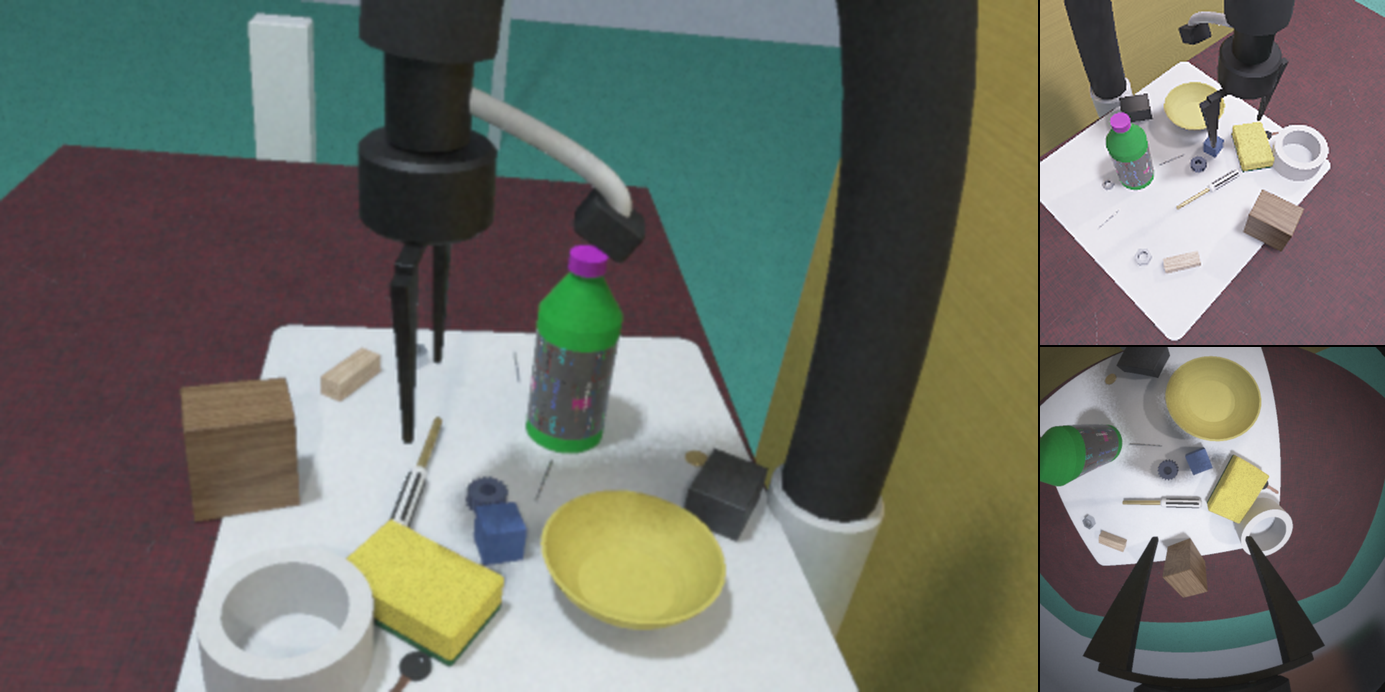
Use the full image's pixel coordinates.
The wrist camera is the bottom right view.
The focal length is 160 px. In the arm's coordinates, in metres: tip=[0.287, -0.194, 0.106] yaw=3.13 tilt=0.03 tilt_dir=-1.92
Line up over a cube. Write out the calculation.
Cube: pixel (1198, 461)
Where the gripper would land: (1198, 493)
Offset right in the image ≈ -0.002 m
Offset up in the image ≈ 0.062 m
Image right, in the arm's axes = (cos(yaw), sin(yaw)) = (cos(3.13), sin(3.13)) = (-1.000, 0.012)
Image up, in the arm's axes = (-sin(yaw), cos(yaw)) = (-0.012, -1.000)
Move = offset right · image right + offset up · image up = -0.002 · (-1.000, 0.012) + 0.062 · (-0.012, -1.000) = (0.001, -0.062) m
Goal = tip + move = (0.287, -0.194) + (0.001, -0.062) = (0.288, -0.256) m
Length of the move = √(0.001² + (-0.062)²) = 0.062 m
Already lined up (within 0.02 m)? 0.062 ≥ 0.02, so no
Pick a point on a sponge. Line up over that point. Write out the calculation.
Sponge: pixel (1236, 489)
Where the gripper would land: (1198, 493)
Offset right in the image ≈ 0.059 m
Offset up in the image ≈ 0.020 m
Image right, in the arm's axes = (cos(yaw), sin(yaw)) = (cos(3.13), sin(3.13)) = (-1.000, 0.012)
Image up, in the arm's axes = (-sin(yaw), cos(yaw)) = (-0.012, -1.000)
Move = offset right · image right + offset up · image up = 0.059 · (-1.000, 0.012) + 0.020 · (-0.012, -1.000) = (-0.059, -0.019) m
Goal = tip + move = (0.287, -0.194) + (-0.059, -0.019) = (0.228, -0.213) m
Length of the move = √((-0.059)² + (-0.019)²) = 0.062 m
Already lined up (within 0.02 m)? 0.062 ≥ 0.02, so no
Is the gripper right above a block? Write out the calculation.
Block: pixel (1185, 568)
Where the gripper would land: (1198, 493)
Offset right in the image ≈ -0.021 m
Offset up in the image ≈ -0.098 m
Image right, in the arm's axes = (cos(yaw), sin(yaw)) = (cos(3.13), sin(3.13)) = (-1.000, 0.012)
Image up, in the arm's axes = (-sin(yaw), cos(yaw)) = (-0.012, -1.000)
Move = offset right · image right + offset up · image up = -0.021 · (-1.000, 0.012) + (-0.098) · (-0.012, -1.000) = (0.022, 0.098) m
Goal = tip + move = (0.287, -0.194) + (0.022, 0.098) = (0.309, -0.096) m
Length of the move = √(0.022² + 0.098²) = 0.100 m
Lined up (within 0.02 m)? 0.100 ≥ 0.02, so no
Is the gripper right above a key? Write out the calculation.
Key: pixel (1270, 488)
Where the gripper would land: (1198, 493)
Offset right in the image ≈ 0.133 m
Offset up in the image ≈ 0.016 m
Image right, in the arm's axes = (cos(yaw), sin(yaw)) = (cos(3.13), sin(3.13)) = (-1.000, 0.012)
Image up, in the arm's axes = (-sin(yaw), cos(yaw)) = (-0.012, -1.000)
Move = offset right · image right + offset up · image up = 0.133 · (-1.000, 0.012) + 0.016 · (-0.012, -1.000) = (-0.133, -0.014) m
Goal = tip + move = (0.287, -0.194) + (-0.133, -0.014) = (0.154, -0.208) m
Length of the move = √((-0.133)² + (-0.014)²) = 0.134 m
Lined up (within 0.02 m)? 0.134 ≥ 0.02, so no
